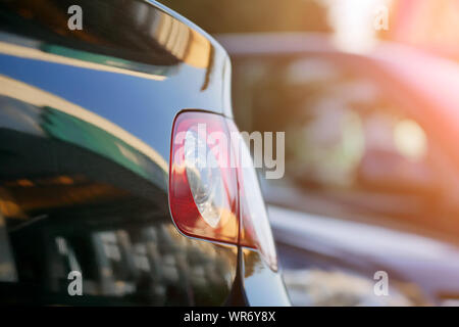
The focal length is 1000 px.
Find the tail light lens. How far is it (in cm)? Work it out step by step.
Pixel: (216, 185)
Endpoints: (184, 113), (273, 269)
Apparent span = √((273 − 184)² + (269 − 113)²) = 180 px
Physical span ≈ 26.0 cm
Depth = focal length × physical span ÷ apparent span = 1000 × 26.0 ÷ 180 = 144.4 cm
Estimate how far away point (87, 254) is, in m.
1.304
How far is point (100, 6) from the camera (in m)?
1.423
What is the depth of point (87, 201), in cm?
130.9
